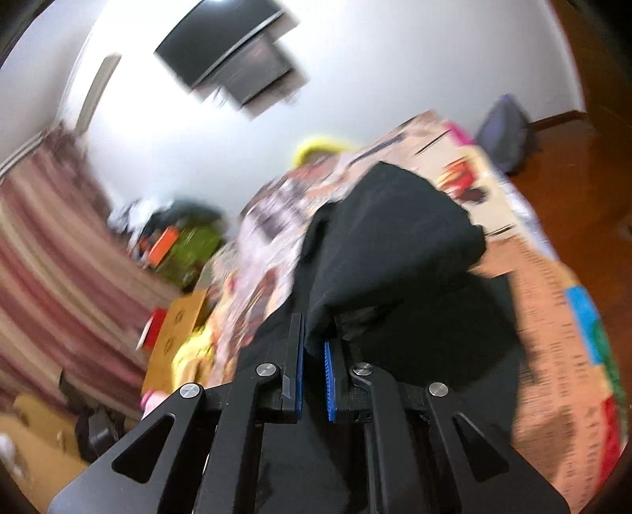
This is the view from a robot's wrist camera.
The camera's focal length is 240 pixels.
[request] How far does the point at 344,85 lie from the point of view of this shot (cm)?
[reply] 107.0 cm
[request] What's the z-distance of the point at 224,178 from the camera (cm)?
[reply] 158.0 cm
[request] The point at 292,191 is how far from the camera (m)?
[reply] 0.754 m
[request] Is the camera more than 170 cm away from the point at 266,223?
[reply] No
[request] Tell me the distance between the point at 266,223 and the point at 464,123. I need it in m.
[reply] 1.358 m
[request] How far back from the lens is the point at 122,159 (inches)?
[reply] 57.0 in
